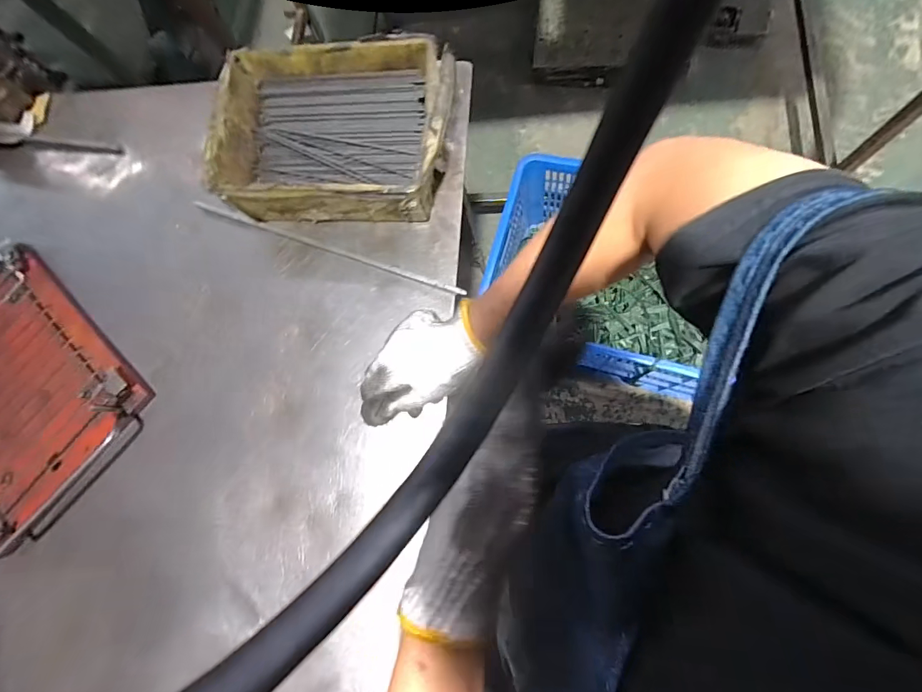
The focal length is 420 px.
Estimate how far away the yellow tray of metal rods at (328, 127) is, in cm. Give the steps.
Edge pixels: (208, 127), (449, 127)
Actual size ≈ 26.7 cm
Size in pixels = 449 - 208 = 241 px
Depth = focal length · actual size / size in pixels = 420 · 26.7 / 241 = 46.5 cm
